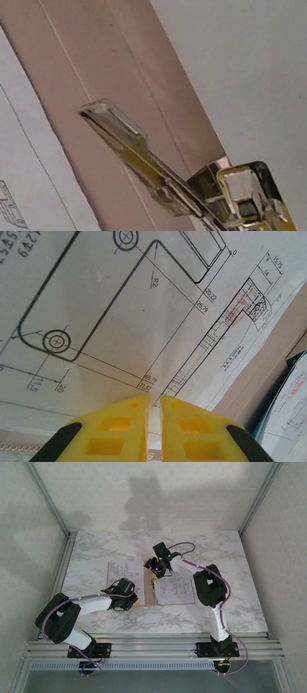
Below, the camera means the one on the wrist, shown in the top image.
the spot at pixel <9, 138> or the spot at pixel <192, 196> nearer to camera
the spot at pixel <192, 196>

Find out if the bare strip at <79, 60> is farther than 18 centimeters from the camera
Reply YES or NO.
NO

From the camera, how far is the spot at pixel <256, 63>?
10.0 centimeters

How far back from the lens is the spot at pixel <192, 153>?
11.6 centimeters

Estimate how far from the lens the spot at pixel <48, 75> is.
13.2 centimeters

